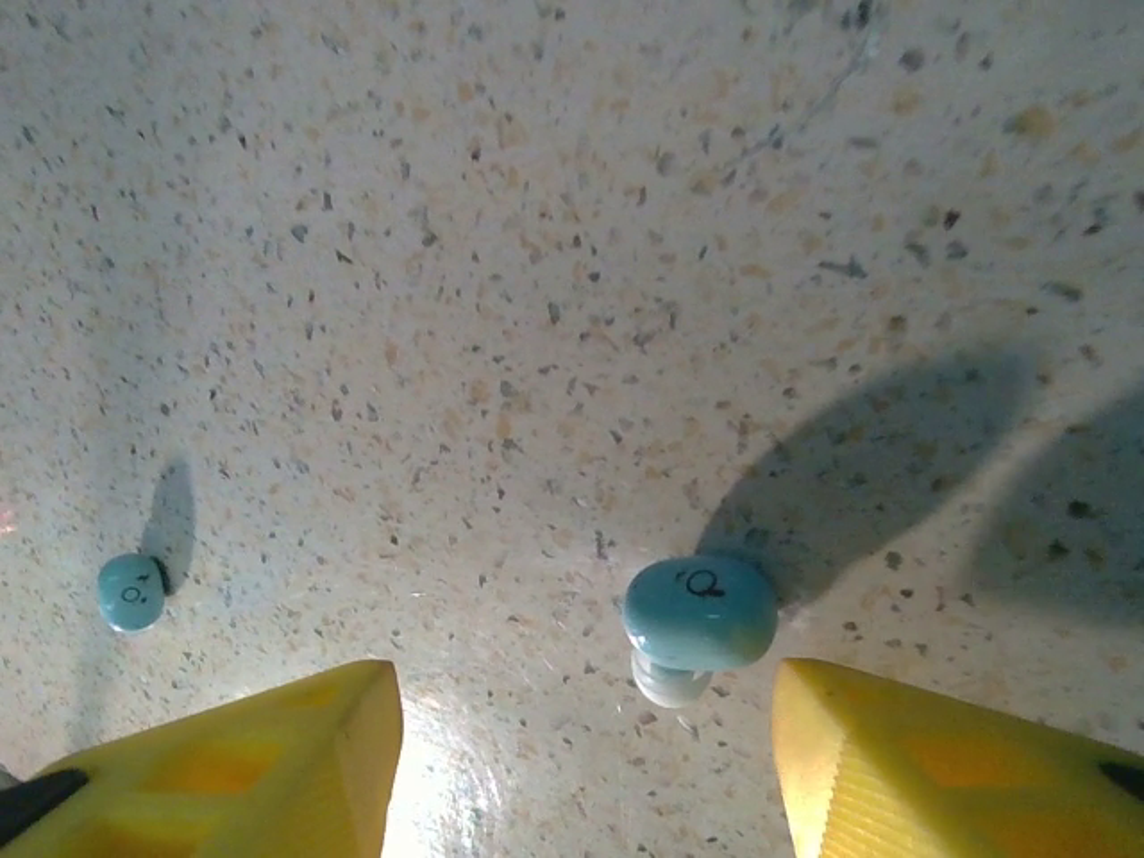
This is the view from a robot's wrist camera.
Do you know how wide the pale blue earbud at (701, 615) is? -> 0.020m
